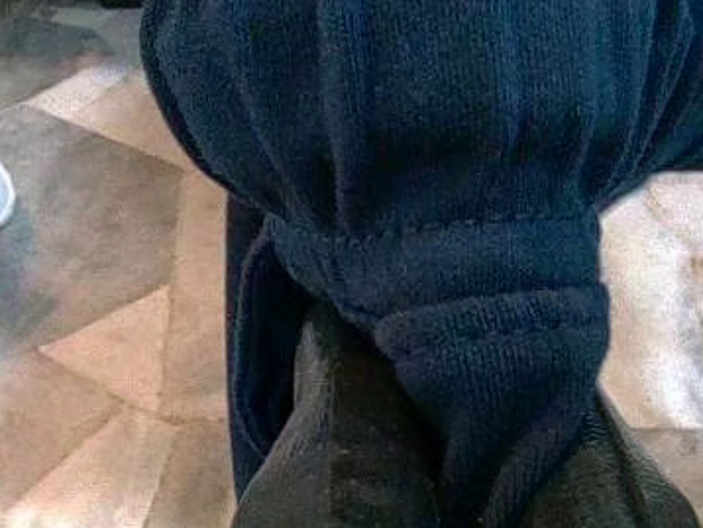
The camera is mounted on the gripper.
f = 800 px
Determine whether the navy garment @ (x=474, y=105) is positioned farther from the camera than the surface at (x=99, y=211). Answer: no
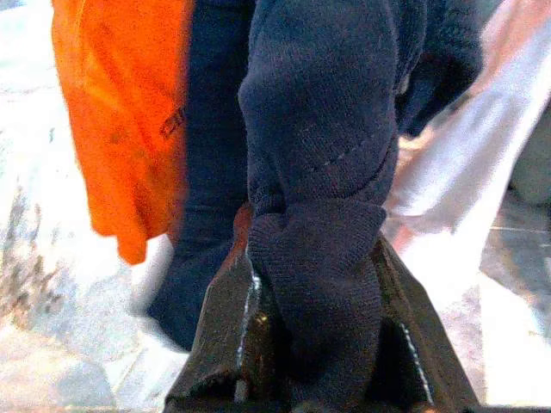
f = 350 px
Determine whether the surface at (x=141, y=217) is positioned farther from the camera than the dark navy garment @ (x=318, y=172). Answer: yes
